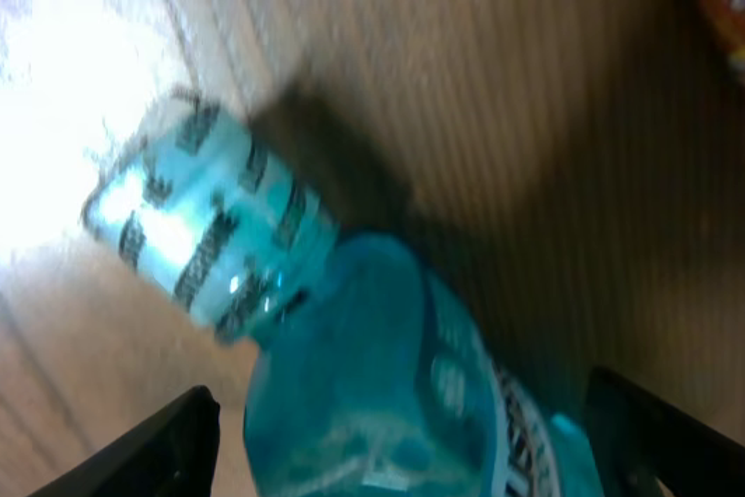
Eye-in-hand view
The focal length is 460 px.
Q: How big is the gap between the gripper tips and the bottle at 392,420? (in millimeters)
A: 19 millimeters
